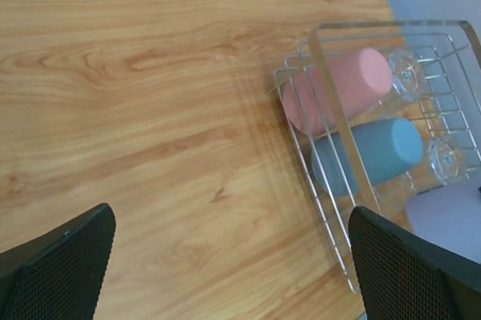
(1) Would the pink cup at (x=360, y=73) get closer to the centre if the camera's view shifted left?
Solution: No.
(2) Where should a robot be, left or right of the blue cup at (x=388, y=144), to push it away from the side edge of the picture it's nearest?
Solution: Right.
